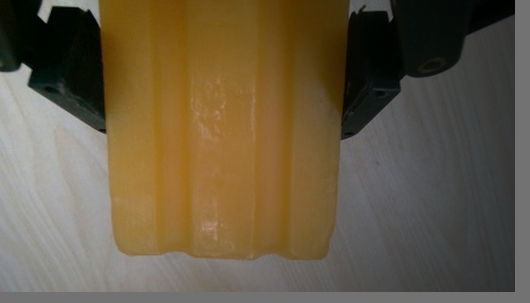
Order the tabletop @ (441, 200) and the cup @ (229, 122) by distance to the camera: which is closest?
the cup
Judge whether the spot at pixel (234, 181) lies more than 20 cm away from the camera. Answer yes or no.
no
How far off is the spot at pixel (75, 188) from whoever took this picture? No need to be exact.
roughly 14 cm
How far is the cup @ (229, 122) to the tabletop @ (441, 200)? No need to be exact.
roughly 13 cm
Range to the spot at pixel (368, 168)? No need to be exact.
roughly 14 cm
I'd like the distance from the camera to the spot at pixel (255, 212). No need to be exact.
roughly 8 cm
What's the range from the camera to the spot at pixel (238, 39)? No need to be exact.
roughly 7 cm
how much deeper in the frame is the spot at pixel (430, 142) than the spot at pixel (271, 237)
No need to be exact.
roughly 5 cm
